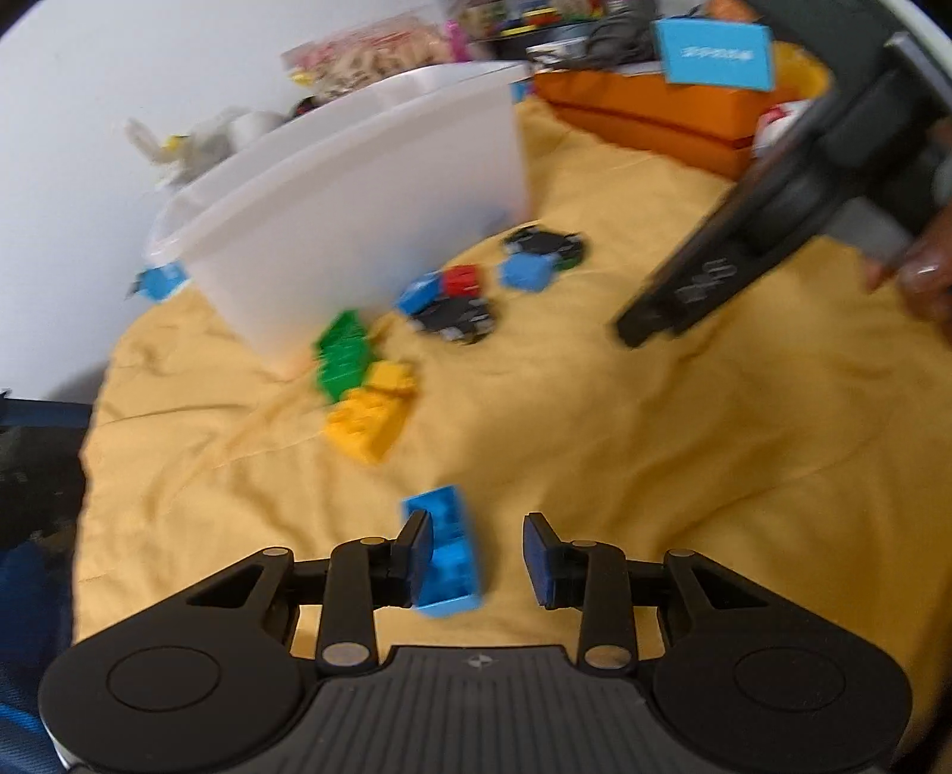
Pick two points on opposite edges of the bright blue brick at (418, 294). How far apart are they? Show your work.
Real size ≈ 3.3 cm
Edges: (399, 310), (439, 278)
Size in the image = √((439 - 399)² + (310 - 278)²) = 51 px
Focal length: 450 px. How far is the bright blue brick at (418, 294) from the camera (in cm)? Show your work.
Depth = focal length · real size / size in the image = 450 · 3.3 / 51 = 29.1 cm
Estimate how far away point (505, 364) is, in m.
0.237
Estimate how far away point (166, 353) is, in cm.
35.5
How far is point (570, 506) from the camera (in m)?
0.176
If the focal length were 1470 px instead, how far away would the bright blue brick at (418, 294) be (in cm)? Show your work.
Depth = focal length · real size / size in the image = 1470 · 3.3 / 51 = 95.1 cm
